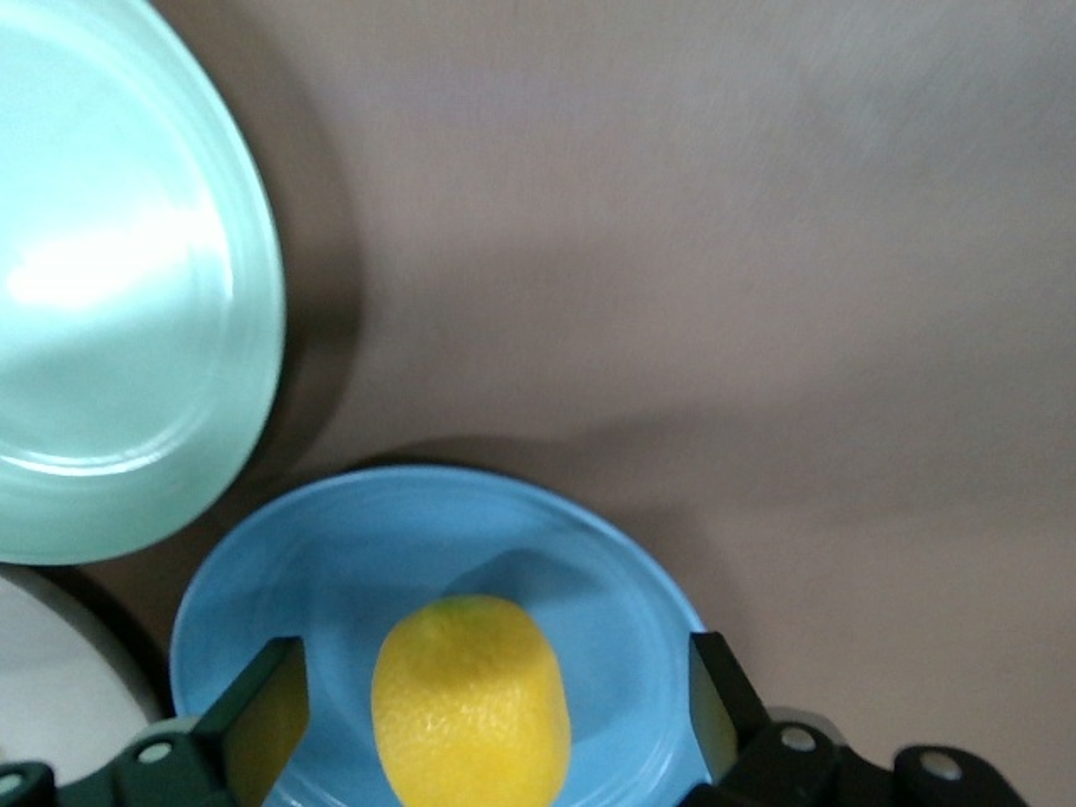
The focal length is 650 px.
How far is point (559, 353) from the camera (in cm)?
20.7
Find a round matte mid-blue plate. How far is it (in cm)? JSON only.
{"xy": [321, 557], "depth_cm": 22.5}
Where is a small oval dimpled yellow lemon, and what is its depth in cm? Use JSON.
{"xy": [469, 705], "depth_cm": 18.0}
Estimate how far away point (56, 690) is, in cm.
25.8
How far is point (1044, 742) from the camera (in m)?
0.239
